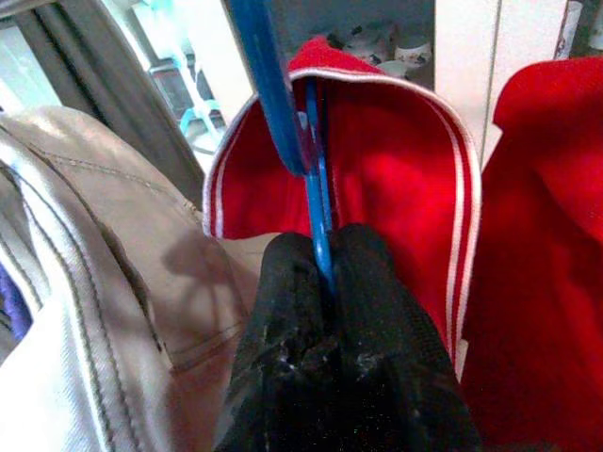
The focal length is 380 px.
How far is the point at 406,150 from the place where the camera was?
0.12 m

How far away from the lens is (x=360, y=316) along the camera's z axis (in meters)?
0.06

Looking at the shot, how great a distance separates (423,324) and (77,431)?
10.9 centimetres

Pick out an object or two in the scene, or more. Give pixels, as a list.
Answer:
- blue hanger (317,189)

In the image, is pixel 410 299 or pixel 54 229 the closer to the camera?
pixel 410 299

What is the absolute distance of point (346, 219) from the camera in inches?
5.04

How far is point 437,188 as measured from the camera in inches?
4.54

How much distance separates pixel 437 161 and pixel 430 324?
6.2 cm

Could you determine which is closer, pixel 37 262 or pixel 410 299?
pixel 410 299

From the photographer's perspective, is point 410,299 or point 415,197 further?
point 415,197

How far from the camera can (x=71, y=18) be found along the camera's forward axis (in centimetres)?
76.4

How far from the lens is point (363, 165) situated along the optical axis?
12.8 centimetres

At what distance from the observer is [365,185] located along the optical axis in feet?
0.42

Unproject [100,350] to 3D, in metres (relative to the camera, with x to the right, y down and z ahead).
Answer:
(-0.068, 0.043, 0.127)

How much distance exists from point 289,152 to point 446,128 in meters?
0.05

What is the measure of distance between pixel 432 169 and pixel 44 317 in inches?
5.30

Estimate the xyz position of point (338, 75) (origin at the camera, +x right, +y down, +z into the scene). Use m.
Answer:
(0.010, -0.040, 0.104)

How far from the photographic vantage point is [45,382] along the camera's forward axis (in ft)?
0.38
